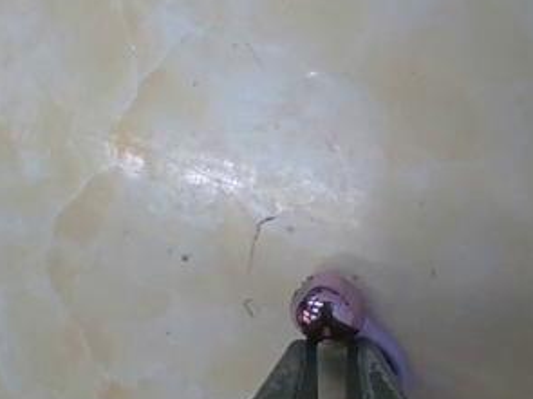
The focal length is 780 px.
(1) What width must the gripper clear to close on the glossy bead near (329, 300)? [cm]
Solution: 1.4 cm
(2) The glossy bead near (329, 300) is how far from the camera? [cm]
Solution: 14.5 cm
